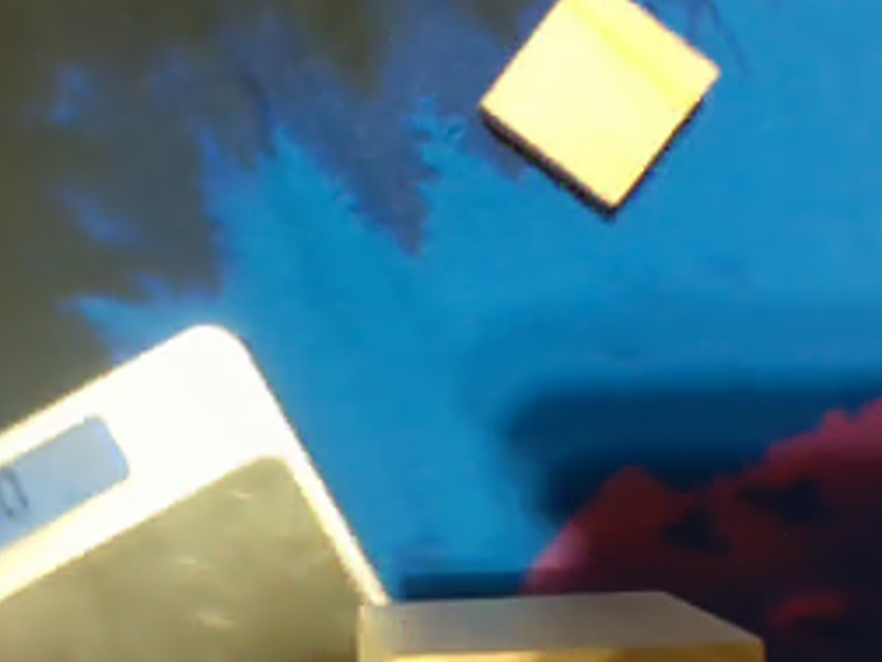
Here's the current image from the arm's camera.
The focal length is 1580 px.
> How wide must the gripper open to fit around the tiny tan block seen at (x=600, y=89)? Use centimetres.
3.1 cm
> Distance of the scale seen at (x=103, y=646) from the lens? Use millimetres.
311 mm
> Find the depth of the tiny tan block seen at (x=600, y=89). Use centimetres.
27.7 cm
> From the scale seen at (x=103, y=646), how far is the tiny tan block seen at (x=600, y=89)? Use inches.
5.6 in
